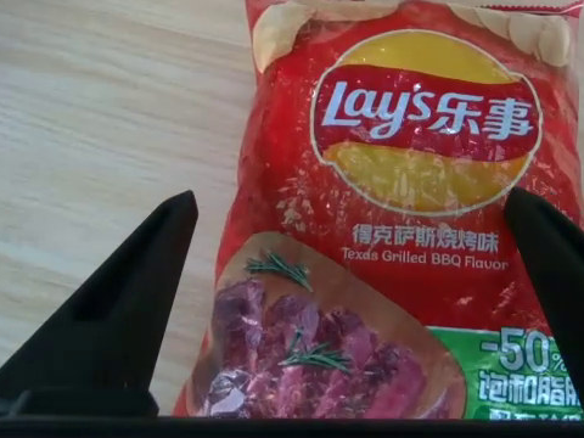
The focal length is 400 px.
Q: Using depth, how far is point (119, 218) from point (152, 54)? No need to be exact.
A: Somewhere around 4 inches.
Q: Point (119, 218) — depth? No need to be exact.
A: Roughly 8 inches.
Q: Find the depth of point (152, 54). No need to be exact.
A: Looks like 9 inches.
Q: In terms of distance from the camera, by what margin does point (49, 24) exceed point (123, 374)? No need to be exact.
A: Just about 7 inches.
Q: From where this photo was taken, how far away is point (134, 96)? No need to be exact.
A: Approximately 9 inches.
